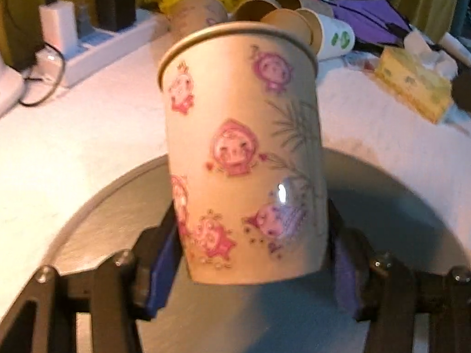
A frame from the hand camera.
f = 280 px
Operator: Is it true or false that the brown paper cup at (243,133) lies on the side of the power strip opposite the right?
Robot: false
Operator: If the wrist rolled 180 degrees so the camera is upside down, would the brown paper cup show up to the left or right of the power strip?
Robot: left
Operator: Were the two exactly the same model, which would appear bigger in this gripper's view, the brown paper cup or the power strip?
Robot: the brown paper cup
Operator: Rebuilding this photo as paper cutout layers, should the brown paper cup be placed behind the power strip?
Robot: no
